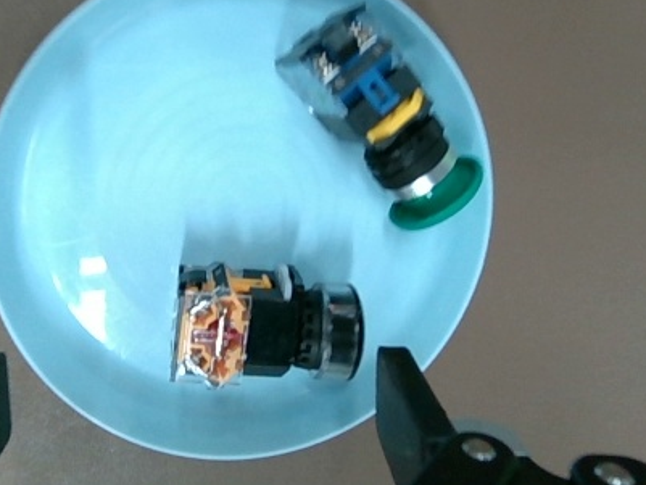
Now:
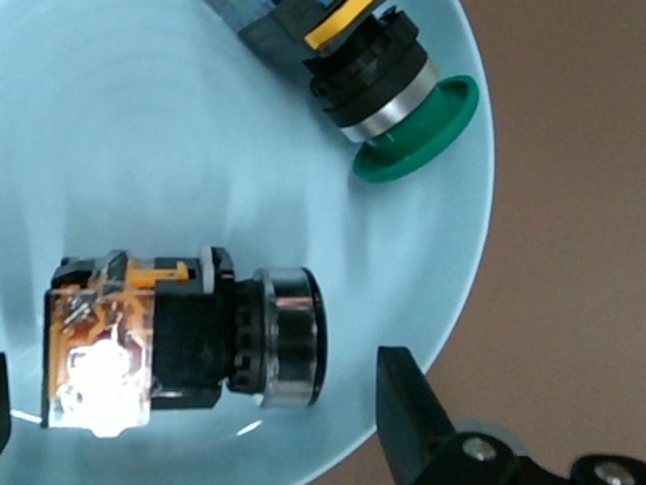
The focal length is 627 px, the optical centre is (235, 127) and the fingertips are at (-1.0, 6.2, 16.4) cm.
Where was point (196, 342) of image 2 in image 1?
[277, 332]
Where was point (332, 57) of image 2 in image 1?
[384, 150]
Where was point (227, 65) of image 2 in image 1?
[305, 137]
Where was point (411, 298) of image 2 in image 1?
[423, 310]
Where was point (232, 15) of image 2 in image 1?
[313, 106]
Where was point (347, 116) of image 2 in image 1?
[389, 183]
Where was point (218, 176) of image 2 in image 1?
[291, 214]
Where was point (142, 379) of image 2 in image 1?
[238, 354]
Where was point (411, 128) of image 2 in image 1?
[434, 195]
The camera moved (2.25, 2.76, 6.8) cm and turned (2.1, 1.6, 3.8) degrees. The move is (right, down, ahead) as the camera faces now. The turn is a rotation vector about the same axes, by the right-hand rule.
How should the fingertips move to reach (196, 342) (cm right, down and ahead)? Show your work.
Same point in image 1: (277, 332)
Lens distortion: small
Corrected for the turn = (277, 332) rotated by (-2.1, -1.6, -3.8) degrees = (274, 355)
Parallax in x = 274 - 196 = 78 px
Pixels from centre = 274 - 235 = 39 px
Depth = (focal length * move right - pixels from centre * move ahead) / parallax = (627 * 2.25 - 39 * 6.8) / 78 = (1410.75 - 265.2) / 78 = 1145.55 / 78 = 14.7 cm
Right of the camera = (x - centre x) * depth / focal length = (196 - 235) * 14.7 / 627 = -0.9 cm
Down from the camera = (y - centre y) * depth / focal length = (342 - 127) * 14.7 / 627 = 5.0 cm
Offset = (right, down, depth) - fingertips = (-0.9, 5.0, 14.7) - (-1.0, 6.2, 16.4) = (0.1, -1.2, -1.7) cm
Is that point where the fingertips would close? maybe
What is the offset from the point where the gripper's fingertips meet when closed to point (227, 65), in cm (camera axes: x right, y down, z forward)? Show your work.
Same point in image 1: (305, 137)
Lens distortion: small
Corrected for the turn = (305, 137) rotated by (-2.1, -1.6, -3.8) degrees = (289, 156)
Parallax in y = 156 - 65 = 91 px
Pixels from centre = 156 - 127 = 29 px
Depth = (focal length * move down - pixels from centre * move ahead) / parallax = (627 * 2.76 - 29 * 6.8) / 91 = (1730.52 - 197.2) / 91 = 1533.32 / 91 = 16.8 cm
Right of the camera = (x - centre x) * depth / focal length = (227 - 235) * 16.8 / 627 = -0.2 cm
Down from the camera = (y - centre y) * depth / focal length = (65 - 127) * 16.8 / 627 = -1.7 cm
Offset = (right, down, depth) - fingertips = (-0.2, -1.7, 16.8) - (-1.0, 6.2, 16.4) = (0.8, -7.9, 0.4) cm
Is that point where the fingertips would close? no
